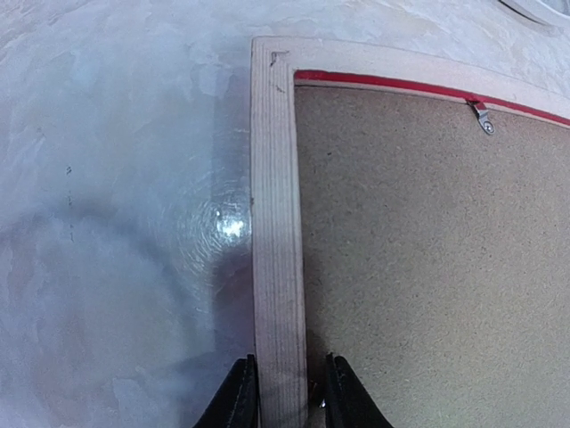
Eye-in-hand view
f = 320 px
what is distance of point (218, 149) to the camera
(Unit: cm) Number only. 11.6
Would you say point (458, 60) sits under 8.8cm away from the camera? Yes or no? No.
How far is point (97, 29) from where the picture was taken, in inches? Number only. 4.6
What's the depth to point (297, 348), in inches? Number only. 3.4
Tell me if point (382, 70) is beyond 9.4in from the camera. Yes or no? No.
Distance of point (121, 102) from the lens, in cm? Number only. 11.4
